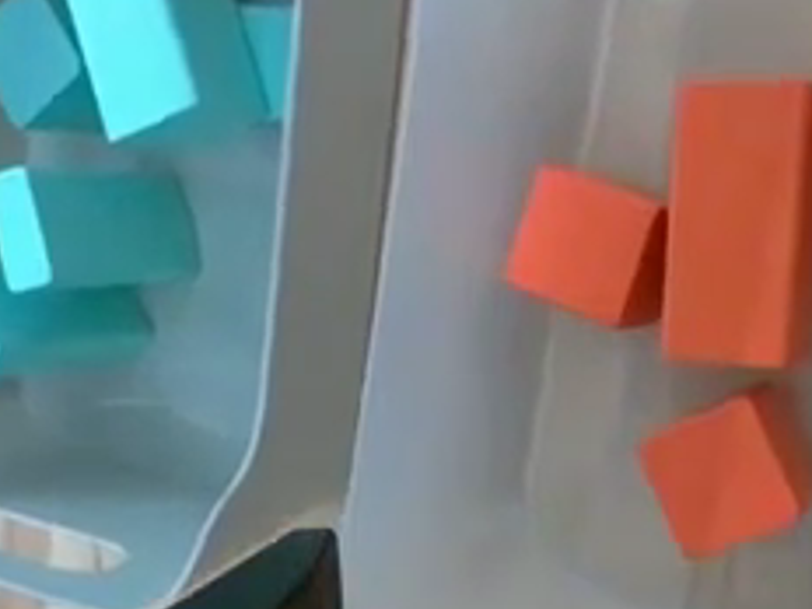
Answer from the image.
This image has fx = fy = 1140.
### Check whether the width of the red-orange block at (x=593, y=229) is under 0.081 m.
yes

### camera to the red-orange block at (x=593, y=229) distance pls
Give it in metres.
0.26 m

